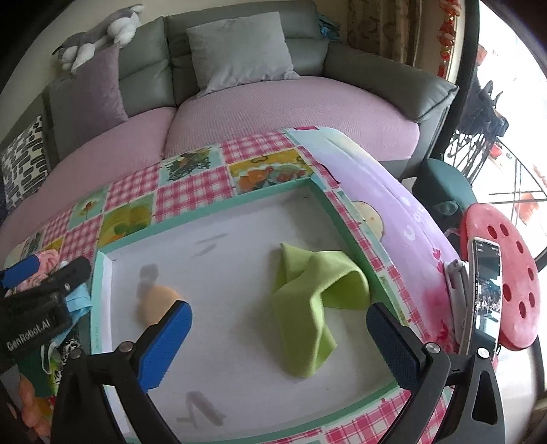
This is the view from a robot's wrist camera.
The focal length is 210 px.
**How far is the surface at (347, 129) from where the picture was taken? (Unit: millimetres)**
480mm

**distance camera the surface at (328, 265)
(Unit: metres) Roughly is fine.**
0.16m

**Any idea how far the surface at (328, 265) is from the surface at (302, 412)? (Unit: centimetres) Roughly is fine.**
13cm

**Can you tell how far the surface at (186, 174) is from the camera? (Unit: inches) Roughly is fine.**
13in

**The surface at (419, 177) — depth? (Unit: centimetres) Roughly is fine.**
74cm

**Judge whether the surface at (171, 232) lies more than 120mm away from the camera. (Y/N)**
Y

